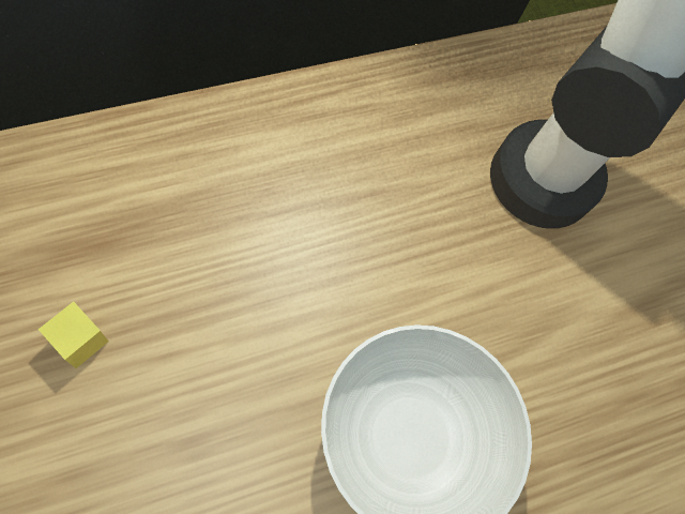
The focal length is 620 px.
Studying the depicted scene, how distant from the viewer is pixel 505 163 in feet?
1.92

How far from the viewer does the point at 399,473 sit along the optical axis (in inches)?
19.49

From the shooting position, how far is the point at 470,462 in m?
0.50

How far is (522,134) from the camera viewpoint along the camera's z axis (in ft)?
1.97

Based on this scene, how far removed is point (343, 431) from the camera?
487 mm

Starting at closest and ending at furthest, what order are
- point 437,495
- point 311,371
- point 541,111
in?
point 437,495 < point 311,371 < point 541,111

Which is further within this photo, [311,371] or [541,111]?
[541,111]

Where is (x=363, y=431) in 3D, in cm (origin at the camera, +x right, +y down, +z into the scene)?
(1.7, 14.1, 50.2)

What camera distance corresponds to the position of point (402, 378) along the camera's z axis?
52.0 cm

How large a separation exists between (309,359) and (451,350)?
11.7 centimetres

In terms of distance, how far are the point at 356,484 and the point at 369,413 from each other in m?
0.06

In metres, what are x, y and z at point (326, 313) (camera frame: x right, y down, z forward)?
(-0.014, 0.049, 0.541)

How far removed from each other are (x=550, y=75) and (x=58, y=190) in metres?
0.52

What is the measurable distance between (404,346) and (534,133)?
252 mm

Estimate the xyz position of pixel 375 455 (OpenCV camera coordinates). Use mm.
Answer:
(26, 159, 497)

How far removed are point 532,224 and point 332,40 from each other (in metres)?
0.48

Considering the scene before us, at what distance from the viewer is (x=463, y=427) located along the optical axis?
0.51 meters

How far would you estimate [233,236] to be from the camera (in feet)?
1.83

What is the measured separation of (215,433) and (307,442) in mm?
74

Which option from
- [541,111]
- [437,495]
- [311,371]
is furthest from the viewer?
[541,111]

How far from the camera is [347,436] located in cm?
49.0
